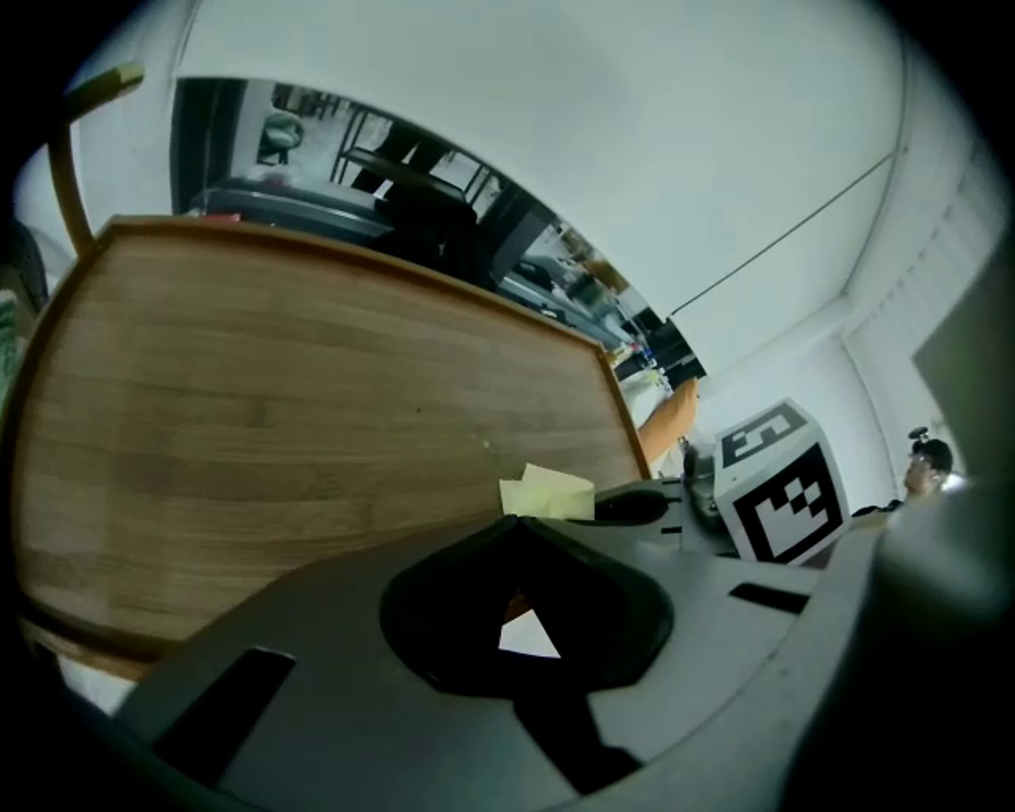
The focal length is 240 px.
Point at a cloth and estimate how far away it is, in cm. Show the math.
Location: (547, 494)
Edge pixels: (499, 487), (594, 496)
Apparent size = sqrt((594 - 499)^2 + (496 - 487)^2) = 95 px
True size: about 7.6 cm
Depth = focal length * true size / apparent size = 240 * 7.6 / 95 = 19.2 cm
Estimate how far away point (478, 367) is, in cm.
22.2
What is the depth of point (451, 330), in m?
0.22
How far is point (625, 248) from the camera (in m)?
0.62
